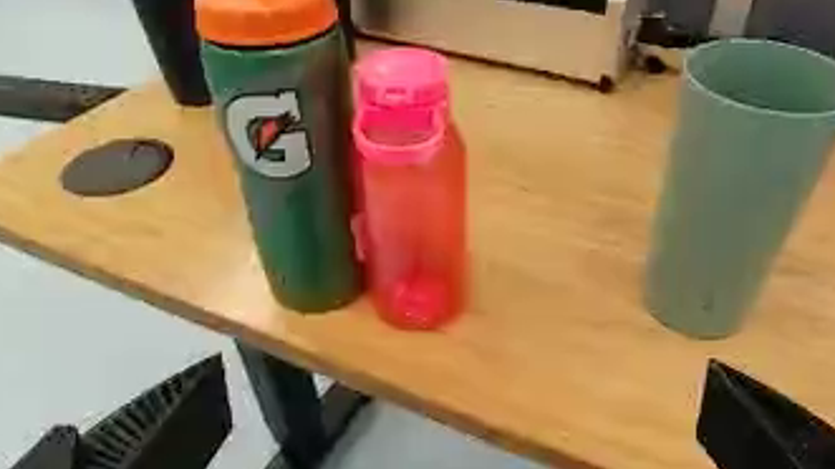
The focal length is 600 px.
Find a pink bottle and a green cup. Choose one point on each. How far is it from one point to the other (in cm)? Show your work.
Pink bottle: at (407, 190), depth ≈ 31.1 cm
Green cup: at (742, 190), depth ≈ 30.0 cm
Gap in the image plane ≈ 16.9 cm
Depth gap = 31.1 - 30.0 = 1.1 cm
Distance = sqrt(gap in the image plane^2 + depth gap^2) = sqrt(16.9^2 + 1.1^2) = 16.9 cm
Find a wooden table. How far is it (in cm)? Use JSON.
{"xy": [568, 389], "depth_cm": 34.4}
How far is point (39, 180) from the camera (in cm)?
45.5
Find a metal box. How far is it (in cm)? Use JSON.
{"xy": [495, 13], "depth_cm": 62.6}
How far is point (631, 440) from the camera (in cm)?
31.9
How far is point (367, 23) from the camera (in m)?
0.707
